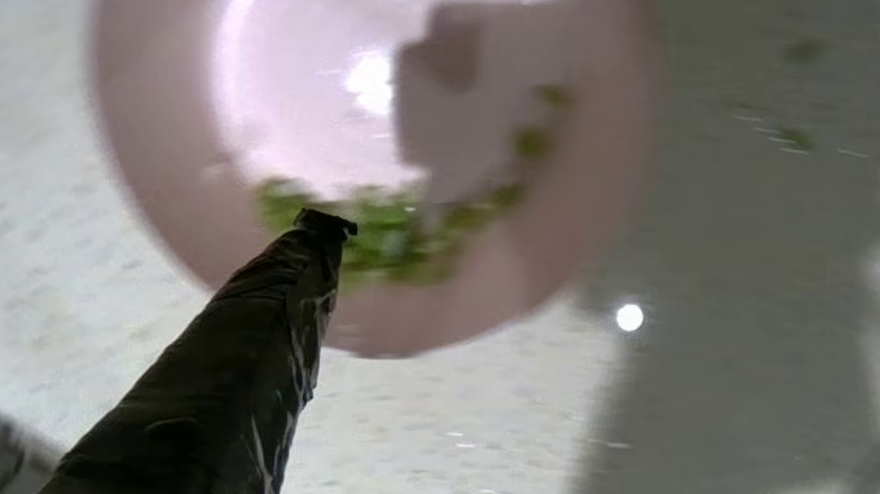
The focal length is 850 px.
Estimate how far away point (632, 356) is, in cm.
26.4
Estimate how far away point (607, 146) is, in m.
0.231
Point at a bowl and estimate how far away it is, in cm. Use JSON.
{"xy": [365, 14], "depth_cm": 21.0}
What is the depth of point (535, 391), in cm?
26.6
